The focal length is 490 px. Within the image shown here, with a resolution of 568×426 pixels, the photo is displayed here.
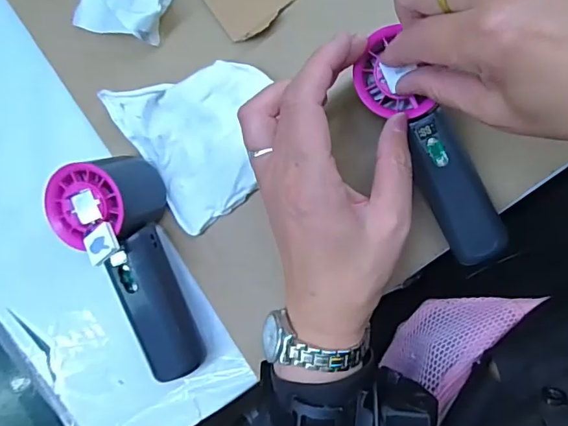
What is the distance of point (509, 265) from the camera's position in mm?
425

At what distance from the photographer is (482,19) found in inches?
7.17

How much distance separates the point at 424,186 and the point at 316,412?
0.147 m

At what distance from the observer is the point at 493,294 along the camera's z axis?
432mm

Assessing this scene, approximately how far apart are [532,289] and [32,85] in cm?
44.1

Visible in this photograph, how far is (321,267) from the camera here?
0.843 feet

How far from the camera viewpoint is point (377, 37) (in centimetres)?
27.7

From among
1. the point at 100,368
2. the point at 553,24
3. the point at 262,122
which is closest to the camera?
the point at 553,24

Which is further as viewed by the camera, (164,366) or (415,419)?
(164,366)

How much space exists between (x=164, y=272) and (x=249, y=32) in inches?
7.03

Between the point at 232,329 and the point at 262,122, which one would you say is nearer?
the point at 262,122

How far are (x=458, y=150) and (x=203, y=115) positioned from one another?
181 mm

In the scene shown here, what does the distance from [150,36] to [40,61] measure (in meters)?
0.096

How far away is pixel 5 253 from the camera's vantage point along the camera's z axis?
41.9 centimetres

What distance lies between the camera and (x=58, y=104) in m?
0.395

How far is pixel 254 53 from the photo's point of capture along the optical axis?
0.353m

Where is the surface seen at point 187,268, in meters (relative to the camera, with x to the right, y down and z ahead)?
(-0.066, 0.038, 0.376)

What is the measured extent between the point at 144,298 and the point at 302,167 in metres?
0.165

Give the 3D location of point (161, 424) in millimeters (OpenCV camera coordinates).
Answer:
(-84, 151, 394)

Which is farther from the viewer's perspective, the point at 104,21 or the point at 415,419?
the point at 104,21

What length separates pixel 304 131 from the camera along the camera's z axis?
242mm

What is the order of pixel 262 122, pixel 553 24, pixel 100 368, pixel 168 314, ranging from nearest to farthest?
pixel 553 24 < pixel 262 122 < pixel 168 314 < pixel 100 368

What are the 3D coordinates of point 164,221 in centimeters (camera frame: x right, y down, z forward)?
(-8.4, 0.4, 38.0)
